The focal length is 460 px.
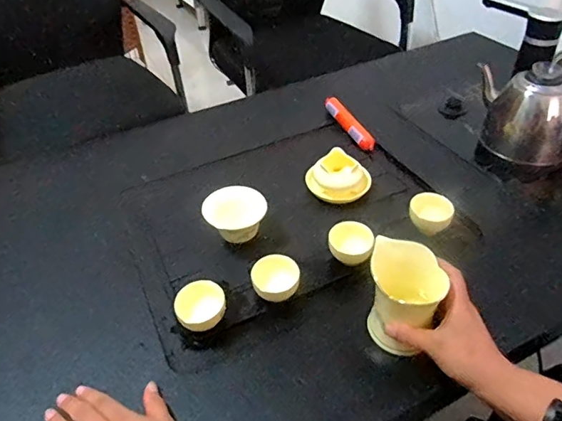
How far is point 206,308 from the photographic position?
0.560m

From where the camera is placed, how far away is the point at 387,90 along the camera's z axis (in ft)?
3.207

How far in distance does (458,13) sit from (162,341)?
1357 millimetres

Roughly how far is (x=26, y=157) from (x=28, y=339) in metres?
0.540

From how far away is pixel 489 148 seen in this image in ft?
2.596

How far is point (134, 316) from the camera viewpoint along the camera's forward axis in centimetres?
60.0

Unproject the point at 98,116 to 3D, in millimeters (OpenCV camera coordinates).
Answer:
(-484, -253, 1191)

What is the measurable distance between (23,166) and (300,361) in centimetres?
73.7

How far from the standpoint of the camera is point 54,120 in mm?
1202

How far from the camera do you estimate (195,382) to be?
21.09 inches

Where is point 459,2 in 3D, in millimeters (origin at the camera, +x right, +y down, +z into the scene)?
(548, -647, 1399)

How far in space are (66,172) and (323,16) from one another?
1.107 m

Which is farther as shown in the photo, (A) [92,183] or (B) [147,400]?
(A) [92,183]

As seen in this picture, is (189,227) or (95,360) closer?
(95,360)

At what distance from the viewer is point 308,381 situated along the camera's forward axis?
537 mm

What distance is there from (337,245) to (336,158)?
0.176 metres

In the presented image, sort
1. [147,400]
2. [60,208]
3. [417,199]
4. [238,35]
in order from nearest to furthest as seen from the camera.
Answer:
1. [147,400]
2. [417,199]
3. [60,208]
4. [238,35]

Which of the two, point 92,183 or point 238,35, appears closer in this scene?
point 92,183

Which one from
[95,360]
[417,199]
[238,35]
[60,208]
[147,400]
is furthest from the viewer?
[238,35]

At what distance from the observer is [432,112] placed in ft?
3.038

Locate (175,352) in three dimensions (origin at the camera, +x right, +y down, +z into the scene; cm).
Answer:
(-12.7, 16.7, 56.3)

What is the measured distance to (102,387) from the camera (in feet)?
1.739

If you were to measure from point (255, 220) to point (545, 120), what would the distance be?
1.648 ft
